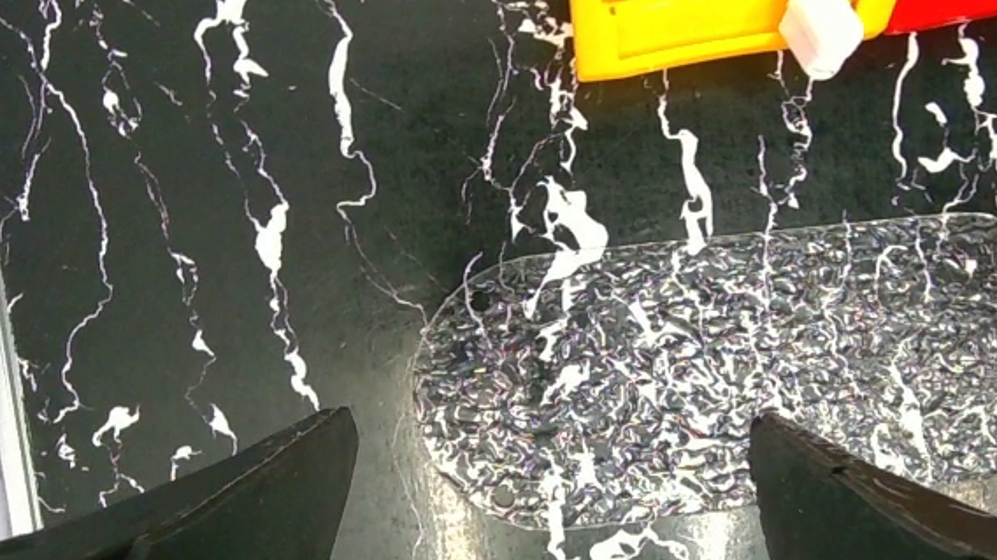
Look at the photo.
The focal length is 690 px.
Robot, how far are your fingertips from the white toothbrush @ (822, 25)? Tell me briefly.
The distance separating the white toothbrush @ (822, 25) from the fingertips is 176 mm.
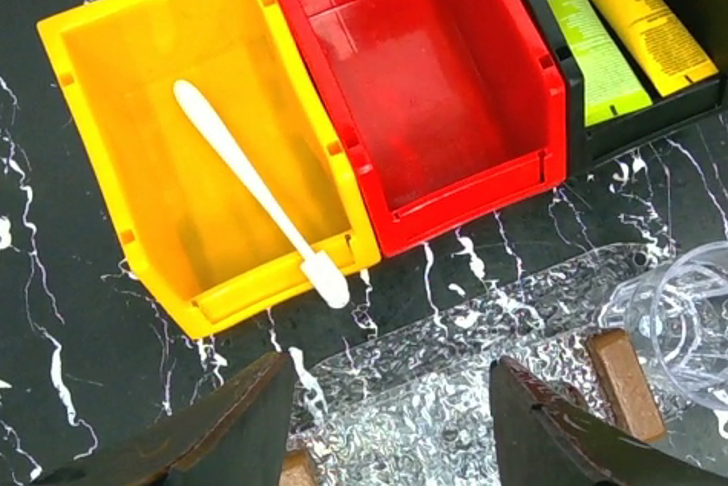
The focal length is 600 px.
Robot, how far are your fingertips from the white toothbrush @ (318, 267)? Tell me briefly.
The distance separating the white toothbrush @ (318, 267) from the fingertips is 181 mm.
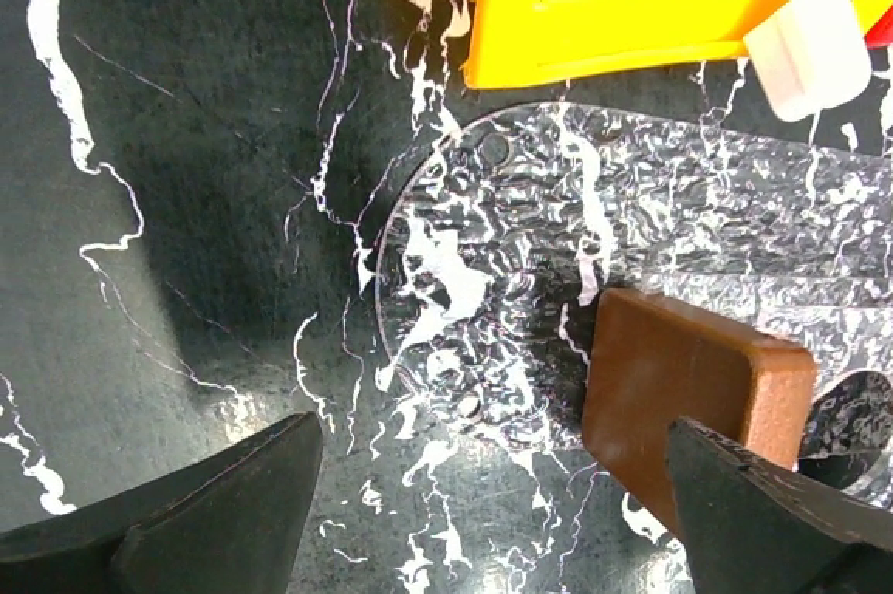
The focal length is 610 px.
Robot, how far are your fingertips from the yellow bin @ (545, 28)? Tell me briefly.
The distance separating the yellow bin @ (545, 28) from the fingertips is 95 mm.
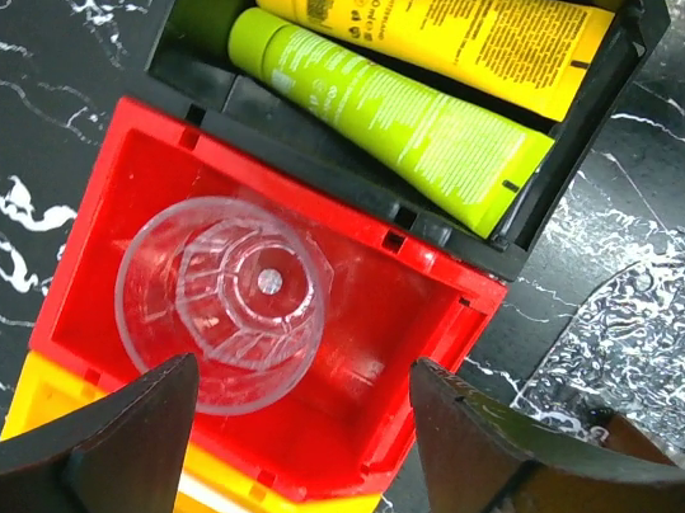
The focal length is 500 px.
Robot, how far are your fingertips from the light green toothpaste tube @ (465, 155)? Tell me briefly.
The distance separating the light green toothpaste tube @ (465, 155) from the fingertips is 120 mm.
